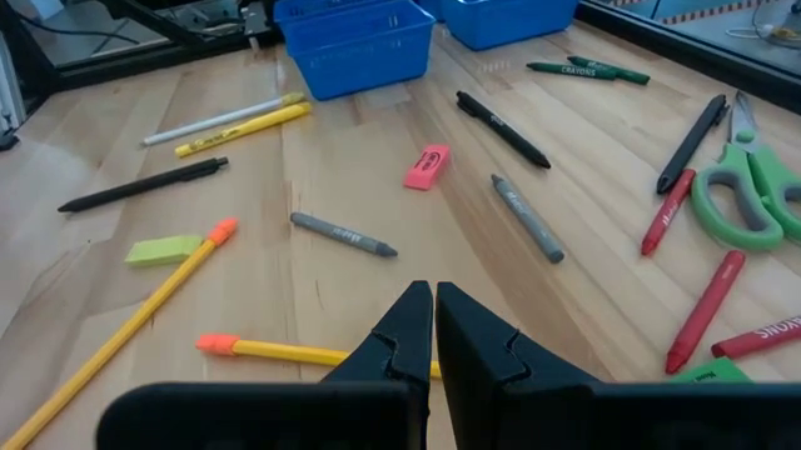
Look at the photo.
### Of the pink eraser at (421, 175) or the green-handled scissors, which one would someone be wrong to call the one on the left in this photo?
The green-handled scissors

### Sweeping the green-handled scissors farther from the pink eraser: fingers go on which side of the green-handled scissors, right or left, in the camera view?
Left

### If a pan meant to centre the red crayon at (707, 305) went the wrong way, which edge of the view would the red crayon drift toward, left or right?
Right

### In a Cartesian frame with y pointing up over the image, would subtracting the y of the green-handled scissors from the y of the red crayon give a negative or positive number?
Negative

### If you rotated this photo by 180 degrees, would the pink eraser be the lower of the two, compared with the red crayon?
Yes

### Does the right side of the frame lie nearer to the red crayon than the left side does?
Yes

